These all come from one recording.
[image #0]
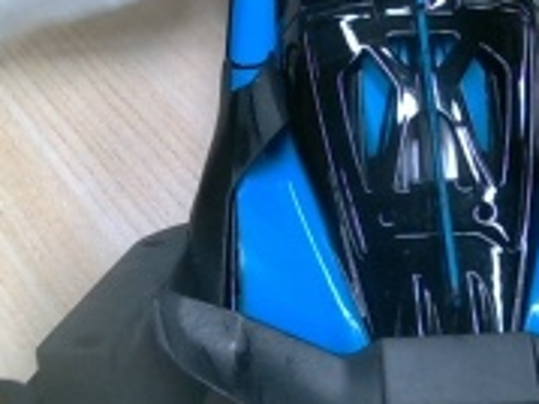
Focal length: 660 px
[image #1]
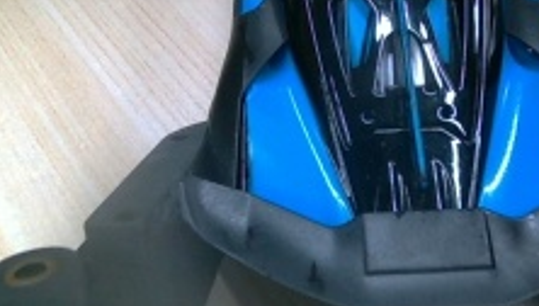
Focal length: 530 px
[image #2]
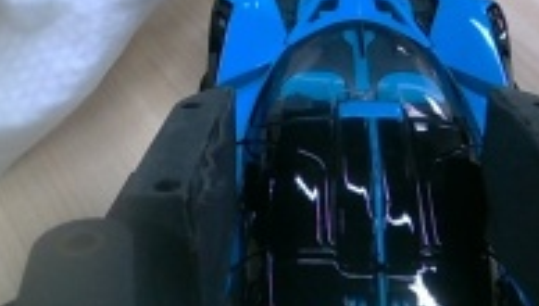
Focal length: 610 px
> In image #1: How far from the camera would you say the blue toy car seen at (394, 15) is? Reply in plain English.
Somewhere near 0.088 meters.
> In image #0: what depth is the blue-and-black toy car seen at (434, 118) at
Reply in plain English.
The blue-and-black toy car seen at (434, 118) sits about 0.088 meters away.
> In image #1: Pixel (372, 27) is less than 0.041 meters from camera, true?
no
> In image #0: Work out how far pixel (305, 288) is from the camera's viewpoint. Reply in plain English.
Estimated at 0.081 meters.
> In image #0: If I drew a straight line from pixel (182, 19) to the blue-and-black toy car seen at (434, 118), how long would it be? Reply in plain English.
Roughly 0.081 meters in a straight line.
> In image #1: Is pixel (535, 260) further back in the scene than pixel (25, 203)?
no
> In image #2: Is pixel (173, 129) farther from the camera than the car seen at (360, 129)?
no
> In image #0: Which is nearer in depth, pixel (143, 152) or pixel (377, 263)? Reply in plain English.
Pixel (377, 263) sits closer.
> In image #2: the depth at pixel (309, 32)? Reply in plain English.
Maybe 0.132 meters.
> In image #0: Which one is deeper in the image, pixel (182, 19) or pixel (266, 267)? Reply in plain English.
Pixel (182, 19).
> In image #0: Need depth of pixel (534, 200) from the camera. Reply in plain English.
It's 0.083 meters away.
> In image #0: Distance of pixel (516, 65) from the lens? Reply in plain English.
Somewhere near 0.091 meters.
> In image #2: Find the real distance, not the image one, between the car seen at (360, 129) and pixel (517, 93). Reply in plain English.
Just about 0.028 meters.
